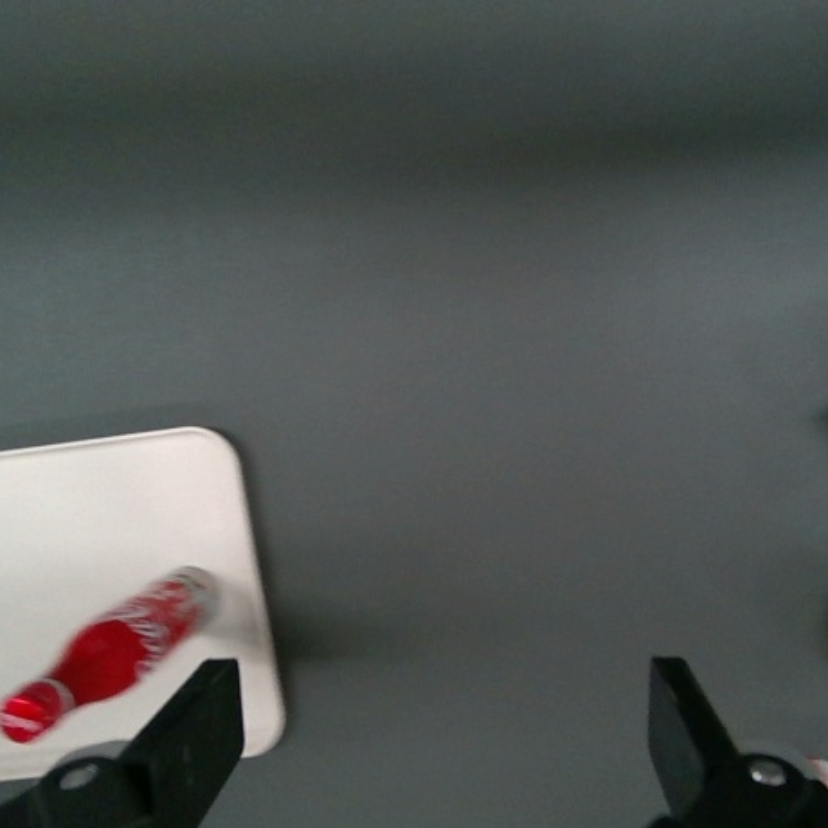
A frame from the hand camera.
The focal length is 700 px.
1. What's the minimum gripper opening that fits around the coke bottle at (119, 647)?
The coke bottle at (119, 647) has a width of 4.6 cm.
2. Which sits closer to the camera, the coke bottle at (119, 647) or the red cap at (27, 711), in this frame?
In this photo, of the coke bottle at (119, 647) and the red cap at (27, 711), the one closer to the camera is the red cap.
